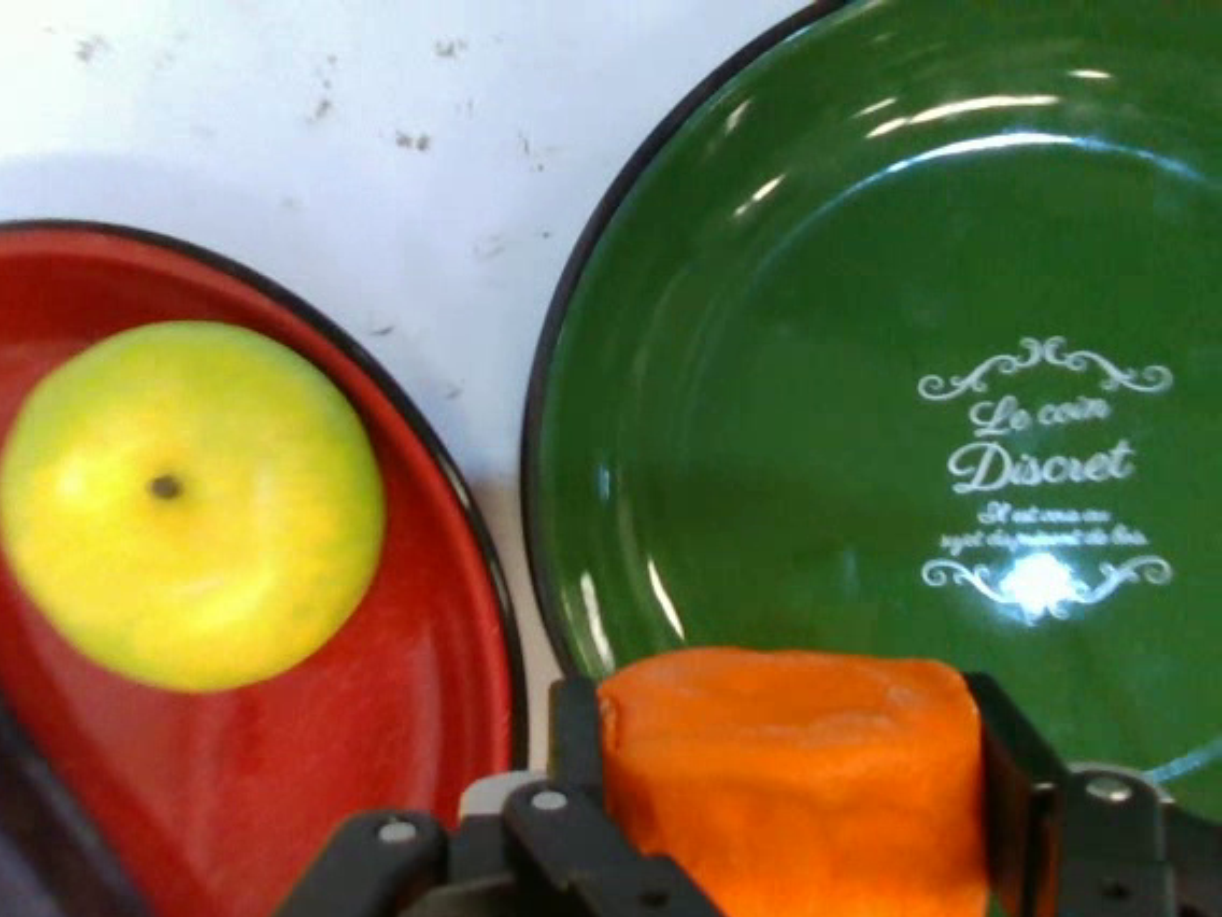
Input: Is the breadth of the yellow-green round fruit @ column 192, row 502 smaller than 100 mm?
Output: Yes.
Input: From where this photo was taken, how far away is the yellow-green round fruit @ column 192, row 502? Measure in millimetres. Reply in plain English.
Output: The yellow-green round fruit @ column 192, row 502 sits about 269 mm away.
Input: Of the two, the orange block @ column 790, row 793 and the red plate @ column 384, row 713, which one is farther back? Reply in plain English.
Output: Looks like the red plate.
Input: How far is it from the green plate @ column 857, row 257 over to the red plate @ column 384, row 713? Measure in millimetres. Reply in plain English.
Output: Looks like 162 mm.
